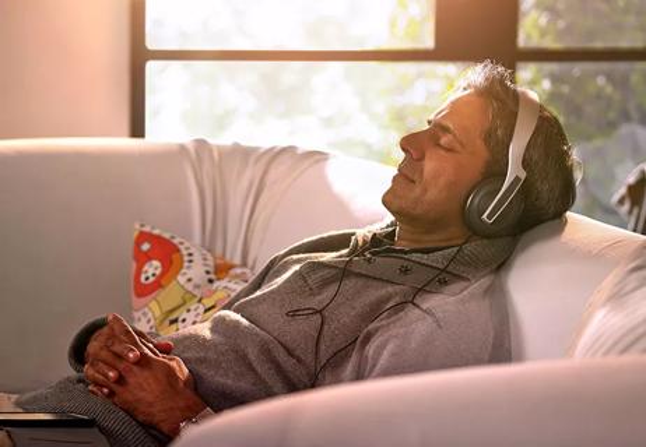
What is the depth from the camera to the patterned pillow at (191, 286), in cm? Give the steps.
Edges: (131, 277), (250, 277)
Actual size across the view ≈ 16.8 cm
Size in the image = 250 − 131 = 119 px
Focal length ≈ 1850 px
Depth = focal length × actual size ÷ size in the image = 1850 × 16.8 ÷ 119 = 261.2 cm
